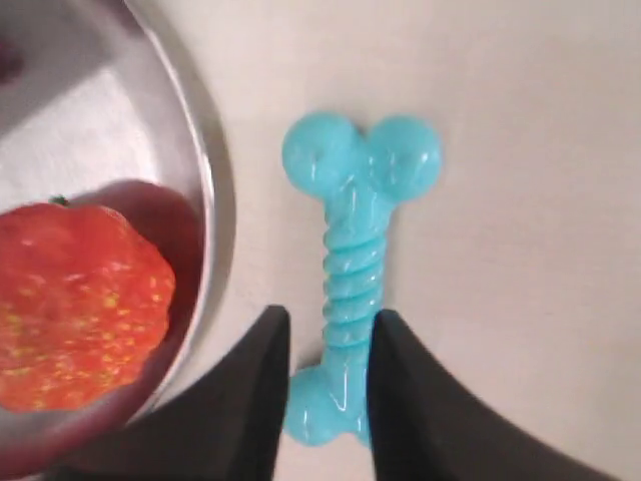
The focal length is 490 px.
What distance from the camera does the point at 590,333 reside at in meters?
0.216

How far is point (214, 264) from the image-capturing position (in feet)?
0.709

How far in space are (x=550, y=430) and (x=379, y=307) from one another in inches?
4.13

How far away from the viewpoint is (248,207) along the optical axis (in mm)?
209

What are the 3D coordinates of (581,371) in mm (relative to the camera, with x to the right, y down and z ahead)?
(116, 66, 220)

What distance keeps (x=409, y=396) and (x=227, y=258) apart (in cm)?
14.7

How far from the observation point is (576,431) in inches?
8.92

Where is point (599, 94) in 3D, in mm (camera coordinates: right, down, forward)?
(106, -48, 189)

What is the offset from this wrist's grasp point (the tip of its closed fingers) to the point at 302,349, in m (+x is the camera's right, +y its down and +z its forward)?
(-0.009, 0.024, 0.103)

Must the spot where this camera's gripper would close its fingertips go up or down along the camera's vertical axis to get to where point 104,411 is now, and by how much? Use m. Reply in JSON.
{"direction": "down", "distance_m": 0.053}

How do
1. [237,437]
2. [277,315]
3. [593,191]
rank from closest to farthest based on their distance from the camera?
[237,437] → [277,315] → [593,191]

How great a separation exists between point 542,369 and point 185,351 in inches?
6.20

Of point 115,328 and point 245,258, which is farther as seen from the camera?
point 245,258

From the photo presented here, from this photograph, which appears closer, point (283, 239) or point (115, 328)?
point (115, 328)

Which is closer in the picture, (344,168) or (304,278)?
(344,168)

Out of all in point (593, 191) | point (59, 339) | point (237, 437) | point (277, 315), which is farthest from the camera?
point (593, 191)

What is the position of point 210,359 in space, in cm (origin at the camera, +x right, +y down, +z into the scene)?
(-5.0, 6.4, 22.8)

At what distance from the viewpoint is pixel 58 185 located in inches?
8.12

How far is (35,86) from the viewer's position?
7.64 inches

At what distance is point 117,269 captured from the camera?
0.542 feet

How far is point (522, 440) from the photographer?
0.220 feet

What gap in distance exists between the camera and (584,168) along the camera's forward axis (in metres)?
0.198

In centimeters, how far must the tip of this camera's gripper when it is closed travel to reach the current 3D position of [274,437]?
2.2

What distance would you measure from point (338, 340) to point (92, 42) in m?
0.146

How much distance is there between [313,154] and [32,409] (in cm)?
13.1

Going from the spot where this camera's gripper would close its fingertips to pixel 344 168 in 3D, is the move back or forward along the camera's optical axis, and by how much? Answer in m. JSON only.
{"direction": "forward", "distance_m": 0.061}

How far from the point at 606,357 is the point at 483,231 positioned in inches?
3.17
